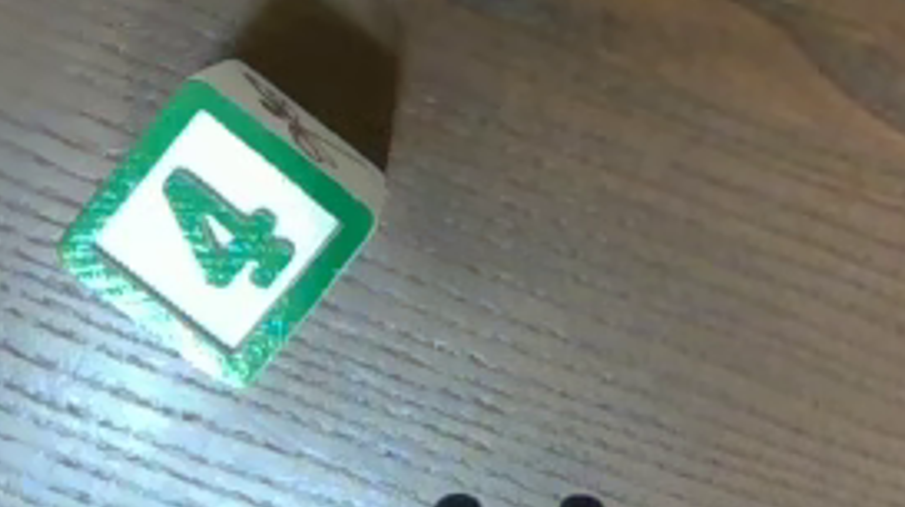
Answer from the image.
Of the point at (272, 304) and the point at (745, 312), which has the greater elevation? The point at (272, 304).
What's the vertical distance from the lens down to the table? 16.4 cm.
